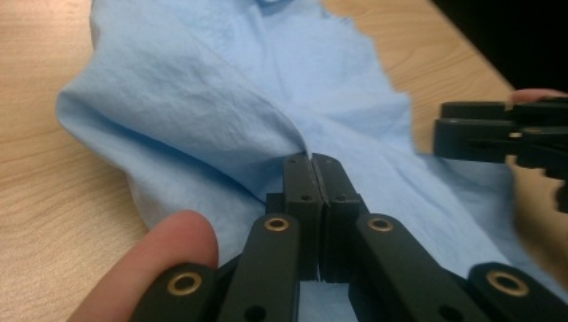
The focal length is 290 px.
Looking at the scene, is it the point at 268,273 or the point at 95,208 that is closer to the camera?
the point at 268,273

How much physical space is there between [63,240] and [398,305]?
0.352 feet

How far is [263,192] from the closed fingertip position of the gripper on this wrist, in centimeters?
1.9

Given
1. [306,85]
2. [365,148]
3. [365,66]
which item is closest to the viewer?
[365,148]

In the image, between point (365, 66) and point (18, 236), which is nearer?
point (18, 236)

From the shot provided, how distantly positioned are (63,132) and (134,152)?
0.046 metres

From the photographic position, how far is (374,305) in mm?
63

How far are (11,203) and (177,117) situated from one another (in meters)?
0.065

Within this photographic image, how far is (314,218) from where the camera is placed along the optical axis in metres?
0.076

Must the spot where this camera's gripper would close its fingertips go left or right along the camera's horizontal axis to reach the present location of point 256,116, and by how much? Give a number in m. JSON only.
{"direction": "left", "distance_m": 0.019}

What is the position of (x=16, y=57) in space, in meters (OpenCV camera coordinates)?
(-0.114, -0.045, 0.124)

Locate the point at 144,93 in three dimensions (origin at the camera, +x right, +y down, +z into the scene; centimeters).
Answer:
(-4.3, -2.1, 9.0)

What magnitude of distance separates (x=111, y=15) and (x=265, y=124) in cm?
6.3

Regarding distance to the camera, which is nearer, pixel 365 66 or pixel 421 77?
pixel 365 66

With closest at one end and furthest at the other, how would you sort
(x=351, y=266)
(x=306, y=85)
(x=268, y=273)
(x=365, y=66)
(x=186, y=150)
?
1. (x=268, y=273)
2. (x=351, y=266)
3. (x=186, y=150)
4. (x=306, y=85)
5. (x=365, y=66)

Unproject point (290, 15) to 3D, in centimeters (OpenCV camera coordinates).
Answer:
(0.4, -10.9, 21.8)

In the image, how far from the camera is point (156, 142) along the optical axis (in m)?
0.101

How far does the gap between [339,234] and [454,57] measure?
34.9 cm

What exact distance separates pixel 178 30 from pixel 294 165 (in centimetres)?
6.1

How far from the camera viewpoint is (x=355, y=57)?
0.709 feet

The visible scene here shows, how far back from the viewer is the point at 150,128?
92 millimetres

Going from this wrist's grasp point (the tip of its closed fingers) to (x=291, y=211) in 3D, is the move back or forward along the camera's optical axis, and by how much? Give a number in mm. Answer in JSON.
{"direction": "back", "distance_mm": 37}

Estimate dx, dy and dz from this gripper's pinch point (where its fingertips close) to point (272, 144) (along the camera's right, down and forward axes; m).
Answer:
(-0.014, -0.014, -0.008)

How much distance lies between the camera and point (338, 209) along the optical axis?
0.250ft

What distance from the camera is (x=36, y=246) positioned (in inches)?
3.75

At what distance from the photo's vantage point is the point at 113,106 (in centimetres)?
8.7

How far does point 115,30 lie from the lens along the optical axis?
0.093 meters
